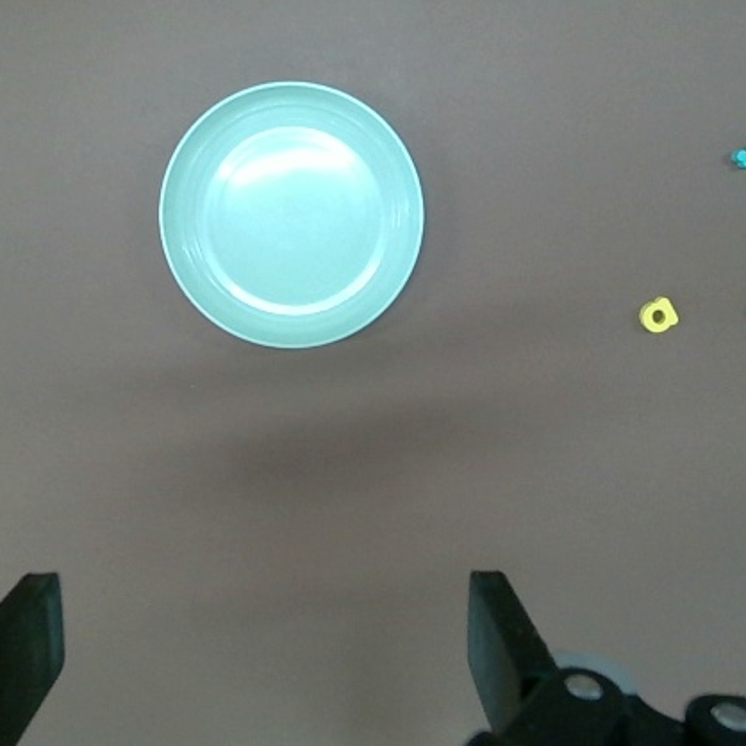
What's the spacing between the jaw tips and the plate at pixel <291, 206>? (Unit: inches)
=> 15.7
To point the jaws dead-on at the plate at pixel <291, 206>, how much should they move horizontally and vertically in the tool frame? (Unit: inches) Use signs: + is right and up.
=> -0.2, 4.8
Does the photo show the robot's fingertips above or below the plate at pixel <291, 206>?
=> below
